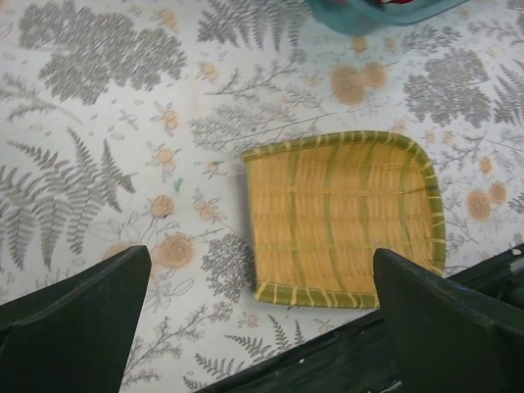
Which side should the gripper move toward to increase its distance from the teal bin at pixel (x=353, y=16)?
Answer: left
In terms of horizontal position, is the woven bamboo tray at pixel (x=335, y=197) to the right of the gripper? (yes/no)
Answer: yes
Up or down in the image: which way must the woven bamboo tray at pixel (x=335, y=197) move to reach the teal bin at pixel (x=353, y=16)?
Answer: up
